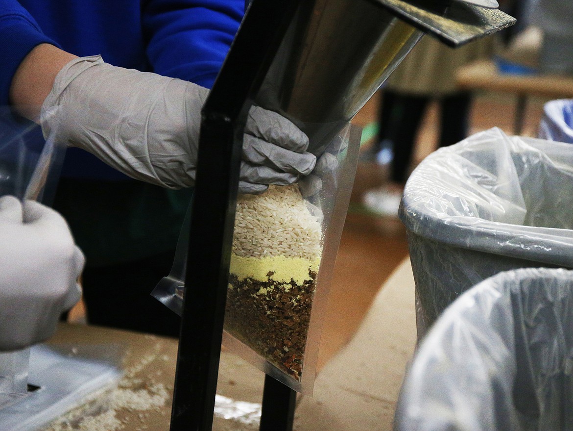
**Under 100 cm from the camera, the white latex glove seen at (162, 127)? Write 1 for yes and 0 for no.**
1

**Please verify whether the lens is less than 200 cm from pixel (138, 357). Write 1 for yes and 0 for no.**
1

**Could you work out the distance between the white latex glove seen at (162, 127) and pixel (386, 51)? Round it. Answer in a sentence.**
The distance from the white latex glove seen at (162, 127) to pixel (386, 51) is 18 cm.

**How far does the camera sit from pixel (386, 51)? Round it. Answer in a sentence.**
Pixel (386, 51) appears at a camera distance of 62 cm.

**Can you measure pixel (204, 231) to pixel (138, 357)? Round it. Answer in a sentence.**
Measured in 3D, the distance from pixel (204, 231) to pixel (138, 357) is 31 cm.

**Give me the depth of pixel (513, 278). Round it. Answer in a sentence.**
The distance from the camera to pixel (513, 278) is 56 cm.

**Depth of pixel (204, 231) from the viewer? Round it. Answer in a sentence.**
The depth of pixel (204, 231) is 61 cm.

